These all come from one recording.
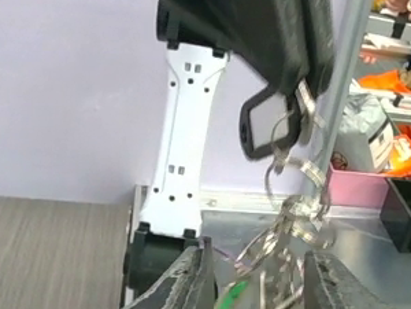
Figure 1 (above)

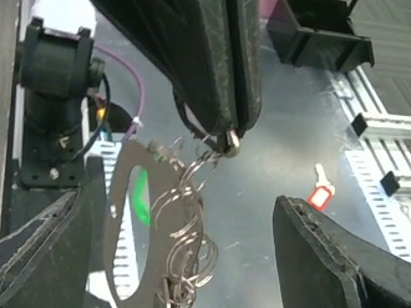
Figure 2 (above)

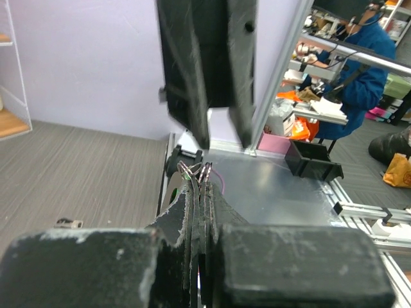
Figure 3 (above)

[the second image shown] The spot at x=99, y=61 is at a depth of 20.1 in.
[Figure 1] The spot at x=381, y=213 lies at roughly 35.3 in from the camera.
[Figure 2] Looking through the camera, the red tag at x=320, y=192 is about 25.6 in away.
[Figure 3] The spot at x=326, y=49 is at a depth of 31.1 in.
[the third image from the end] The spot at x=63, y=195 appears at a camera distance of 34.8 in.
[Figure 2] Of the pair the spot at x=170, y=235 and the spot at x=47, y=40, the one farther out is the spot at x=47, y=40.
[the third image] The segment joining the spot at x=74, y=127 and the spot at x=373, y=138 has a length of 155.2 in.
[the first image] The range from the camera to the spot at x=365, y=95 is 36.0 in.
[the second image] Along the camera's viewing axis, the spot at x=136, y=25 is 6.9 in out.
